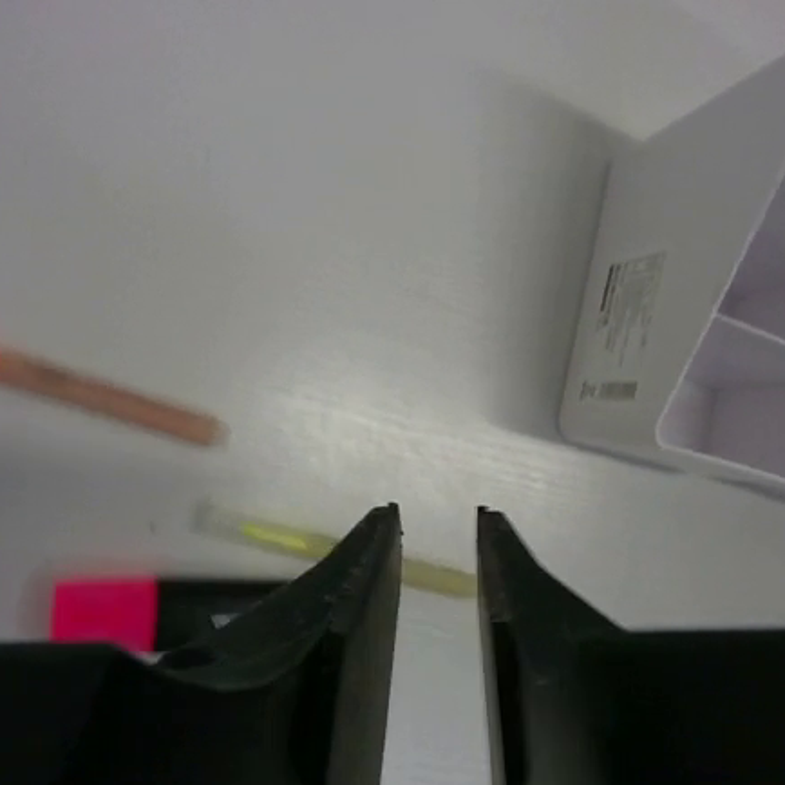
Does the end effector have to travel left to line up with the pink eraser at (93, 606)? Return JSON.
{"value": true}
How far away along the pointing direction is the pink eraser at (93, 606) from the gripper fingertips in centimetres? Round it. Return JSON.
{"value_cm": 3}
